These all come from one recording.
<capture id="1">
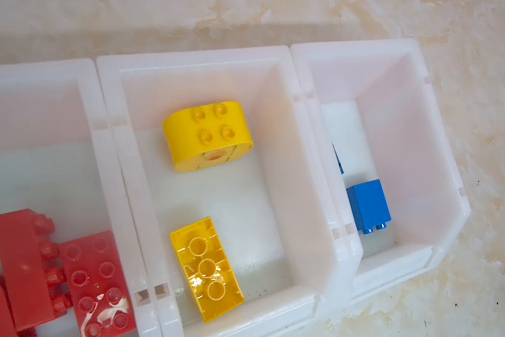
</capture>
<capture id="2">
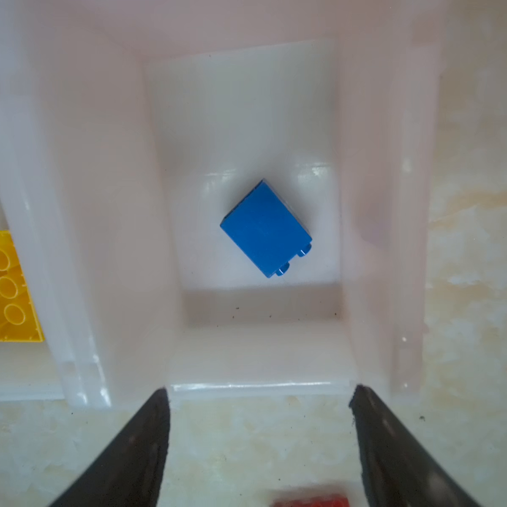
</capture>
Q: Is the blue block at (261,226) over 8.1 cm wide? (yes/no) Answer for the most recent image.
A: no
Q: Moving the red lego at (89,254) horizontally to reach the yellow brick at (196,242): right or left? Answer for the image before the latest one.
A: right
